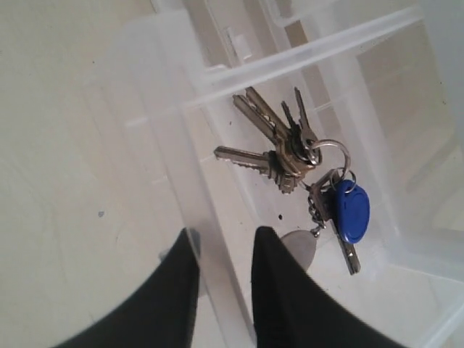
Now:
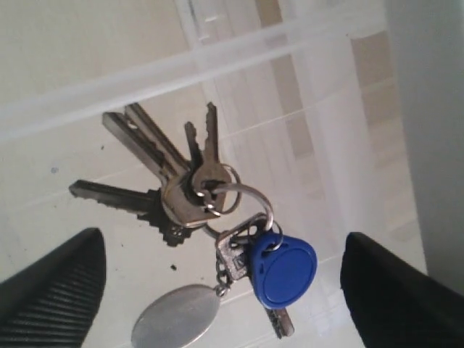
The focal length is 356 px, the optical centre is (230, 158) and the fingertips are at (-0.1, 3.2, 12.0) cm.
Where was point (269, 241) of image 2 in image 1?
[347, 185]
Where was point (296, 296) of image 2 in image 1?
[361, 234]
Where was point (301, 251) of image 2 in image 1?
[362, 195]
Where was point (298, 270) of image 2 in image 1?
[361, 211]
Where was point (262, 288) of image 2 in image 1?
[345, 223]
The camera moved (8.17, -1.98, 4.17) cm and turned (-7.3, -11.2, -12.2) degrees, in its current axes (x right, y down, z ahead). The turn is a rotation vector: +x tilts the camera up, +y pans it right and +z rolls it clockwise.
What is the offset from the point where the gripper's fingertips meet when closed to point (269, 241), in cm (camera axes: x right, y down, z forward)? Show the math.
Same point in image 1: (347, 185)
Lens distortion: small
Without the rotation = (347, 185) rotated by (7.3, 11.2, 12.2) degrees = (425, 174)
Shift in x = 425 - 269 = 156 px
Pixels from centre = 425 - 230 = 195 px
Depth = (focal length · move right - pixels from centre · move ahead) / shift = (356 · 8.17 - 195 · 4.17) / 156 = (2908.52 - 813.15) / 156 = 2095.37 / 156 = 13.4 cm
Right of the camera = (x - centre x) · depth / focal length = (269 - 230) · 13.4 / 356 = 1.5 cm
Down from the camera = (y - centre y) · depth / focal length = (241 - 158) · 13.4 / 356 = 3.1 cm
From the fingertips = (right, down, depth) - fingertips = (1.5, 3.1, 13.4) - (-0.1, 3.2, 12.0) = (1.6, -0.1, 1.4) cm
Between the fingers? maybe
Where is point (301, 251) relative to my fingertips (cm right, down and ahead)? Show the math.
Same point in image 1: (362, 195)
Lens distortion: small
Without the rotation = (362, 195) rotated by (7.3, 11.2, 12.2) degrees = (439, 188)
Shift in x = 439 - 301 = 138 px
Pixels from centre = 439 - 230 = 209 px
Depth = (focal length · move right - pixels from centre · move ahead) / shift = (356 · 8.17 - 209 · 4.17) / 138 = (2908.52 - 871.53) / 138 = 2036.99 / 138 = 14.8 cm
Right of the camera = (x - centre x) · depth / focal length = (301 - 230) · 14.8 / 356 = 3.0 cm
Down from the camera = (y - centre y) · depth / focal length = (251 - 158) · 14.8 / 356 = 3.9 cm
From the fingertips = (right, down, depth) - fingertips = (3.0, 3.9, 14.8) - (-0.1, 3.2, 12.0) = (3.1, 0.7, 2.8) cm
Between the fingers? no
